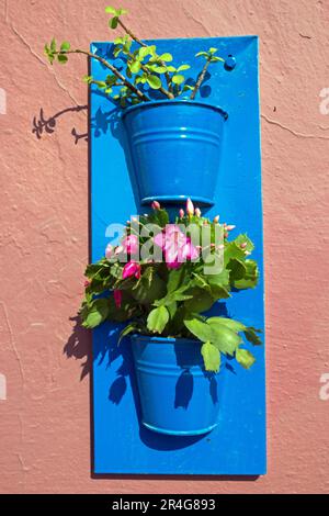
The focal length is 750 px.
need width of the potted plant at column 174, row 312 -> approx. 218 mm
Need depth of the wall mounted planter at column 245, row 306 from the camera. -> approx. 1007 mm
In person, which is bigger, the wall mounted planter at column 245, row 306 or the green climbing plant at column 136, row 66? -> the wall mounted planter
